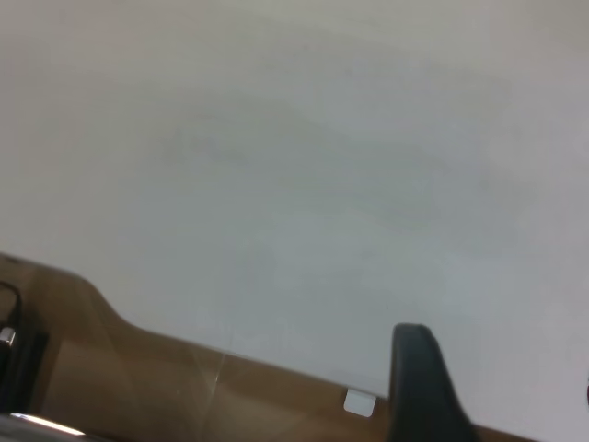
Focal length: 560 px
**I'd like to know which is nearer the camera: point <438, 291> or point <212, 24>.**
Point <438, 291>

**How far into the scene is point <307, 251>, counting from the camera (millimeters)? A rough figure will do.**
421 mm

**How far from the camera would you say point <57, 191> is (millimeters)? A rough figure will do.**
432 mm

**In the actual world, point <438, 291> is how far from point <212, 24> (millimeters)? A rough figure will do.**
289 mm

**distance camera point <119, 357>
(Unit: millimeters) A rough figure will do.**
429 mm

